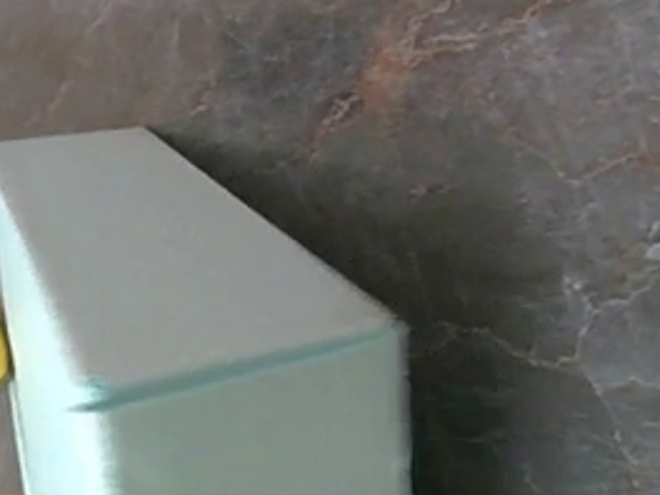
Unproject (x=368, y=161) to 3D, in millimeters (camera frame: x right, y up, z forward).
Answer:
(7, 16, 178)

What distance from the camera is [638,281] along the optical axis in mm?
131

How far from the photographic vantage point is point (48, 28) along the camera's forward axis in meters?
0.305

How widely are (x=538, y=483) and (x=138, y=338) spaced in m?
0.071

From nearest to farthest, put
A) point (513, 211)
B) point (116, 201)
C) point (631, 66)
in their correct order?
point (631, 66)
point (513, 211)
point (116, 201)

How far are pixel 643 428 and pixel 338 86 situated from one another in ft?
0.272

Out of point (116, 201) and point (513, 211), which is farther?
point (116, 201)

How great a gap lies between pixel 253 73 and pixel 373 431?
0.100 meters

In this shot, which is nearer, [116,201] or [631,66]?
[631,66]

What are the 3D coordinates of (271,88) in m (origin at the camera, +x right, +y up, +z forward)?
(-0.012, 0.033, 0.201)

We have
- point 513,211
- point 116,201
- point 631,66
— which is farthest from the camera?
point 116,201

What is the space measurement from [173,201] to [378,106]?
0.043m

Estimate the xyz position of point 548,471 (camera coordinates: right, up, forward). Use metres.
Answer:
(0.035, -0.035, 0.156)

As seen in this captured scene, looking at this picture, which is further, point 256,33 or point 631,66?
point 256,33

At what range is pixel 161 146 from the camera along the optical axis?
0.230 metres

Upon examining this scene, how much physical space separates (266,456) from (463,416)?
5.6cm

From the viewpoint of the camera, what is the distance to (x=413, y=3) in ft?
0.517

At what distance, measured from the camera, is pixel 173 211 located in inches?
7.10

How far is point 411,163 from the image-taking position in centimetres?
16.8

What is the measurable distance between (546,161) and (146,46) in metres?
0.139

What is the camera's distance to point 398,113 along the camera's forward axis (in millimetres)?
167

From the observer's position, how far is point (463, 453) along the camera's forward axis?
0.569 ft

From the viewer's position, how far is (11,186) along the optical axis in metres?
0.202
